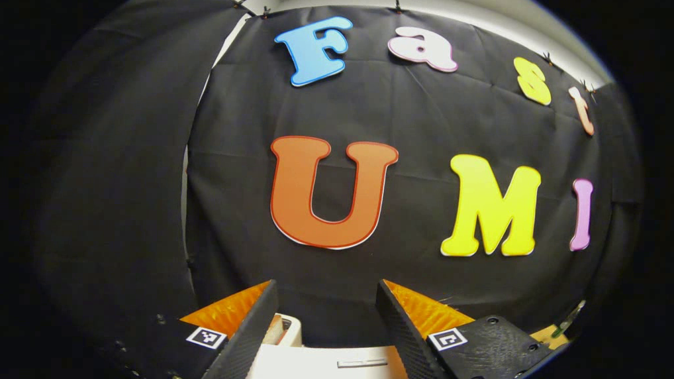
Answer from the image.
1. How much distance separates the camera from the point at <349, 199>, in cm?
~49.4 centimeters
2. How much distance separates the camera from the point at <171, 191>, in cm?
~45.1 centimeters
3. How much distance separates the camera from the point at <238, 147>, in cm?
~51.6 centimeters
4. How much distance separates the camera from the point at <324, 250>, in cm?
~47.6 centimeters
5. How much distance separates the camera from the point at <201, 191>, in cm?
~50.4 centimeters
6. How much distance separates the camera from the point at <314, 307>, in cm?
~46.0 centimeters
